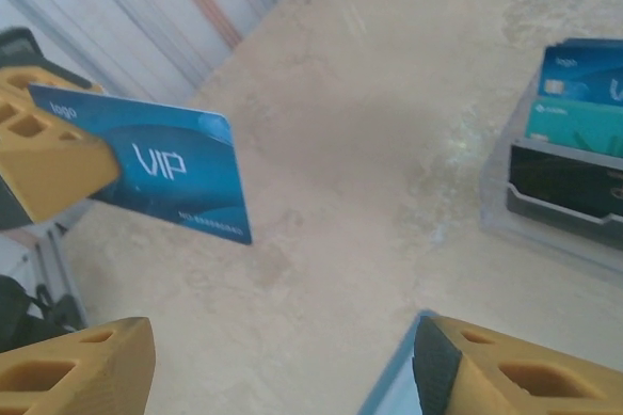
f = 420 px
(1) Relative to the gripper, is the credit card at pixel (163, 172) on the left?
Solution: Yep.
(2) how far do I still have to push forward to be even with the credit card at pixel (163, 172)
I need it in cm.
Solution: 6.4
